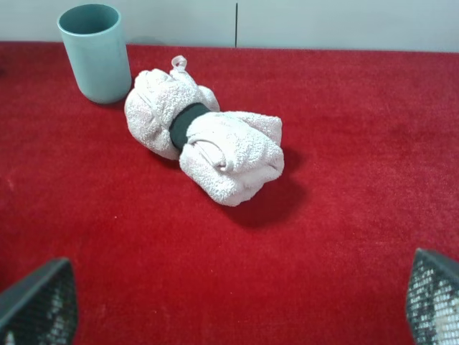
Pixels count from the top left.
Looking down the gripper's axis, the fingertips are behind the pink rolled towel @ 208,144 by 29.7 cm.
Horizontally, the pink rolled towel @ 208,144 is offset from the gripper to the left.
